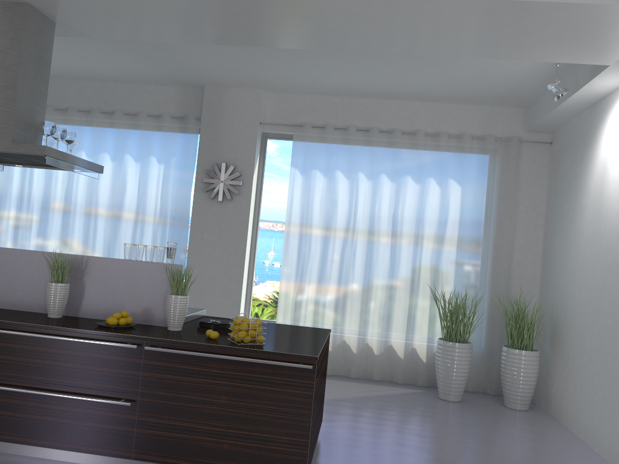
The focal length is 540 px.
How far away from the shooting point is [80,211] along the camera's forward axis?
7.03 meters

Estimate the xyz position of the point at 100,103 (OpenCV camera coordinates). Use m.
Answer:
(-2.80, -1.73, 7.18)

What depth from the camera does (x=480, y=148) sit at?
21.6 ft

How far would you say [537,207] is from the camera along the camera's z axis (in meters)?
6.53

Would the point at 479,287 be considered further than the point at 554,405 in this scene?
Yes

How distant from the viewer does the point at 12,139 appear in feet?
13.5

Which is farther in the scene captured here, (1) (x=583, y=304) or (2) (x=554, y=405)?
(2) (x=554, y=405)

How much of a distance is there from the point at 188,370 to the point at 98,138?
4.76m

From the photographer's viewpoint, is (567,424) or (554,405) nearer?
(567,424)

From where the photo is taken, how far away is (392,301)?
661cm

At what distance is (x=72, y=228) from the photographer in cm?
708

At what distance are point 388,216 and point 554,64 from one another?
8.06 ft

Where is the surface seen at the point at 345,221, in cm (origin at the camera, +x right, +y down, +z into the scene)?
(45, -13, 665)

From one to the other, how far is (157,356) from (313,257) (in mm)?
3550

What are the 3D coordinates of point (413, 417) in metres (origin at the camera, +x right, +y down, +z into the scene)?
(0.99, 1.78, 5.13)

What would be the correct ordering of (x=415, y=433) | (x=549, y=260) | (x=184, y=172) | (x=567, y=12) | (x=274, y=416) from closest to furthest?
(x=274, y=416)
(x=567, y=12)
(x=415, y=433)
(x=549, y=260)
(x=184, y=172)

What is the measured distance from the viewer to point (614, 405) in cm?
437

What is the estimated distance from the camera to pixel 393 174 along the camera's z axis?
261 inches

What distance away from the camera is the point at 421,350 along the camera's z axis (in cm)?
650

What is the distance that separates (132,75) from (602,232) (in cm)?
559

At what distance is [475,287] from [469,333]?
2.23 ft

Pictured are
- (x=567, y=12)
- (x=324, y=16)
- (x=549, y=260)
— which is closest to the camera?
(x=567, y=12)

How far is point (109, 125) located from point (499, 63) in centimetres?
489
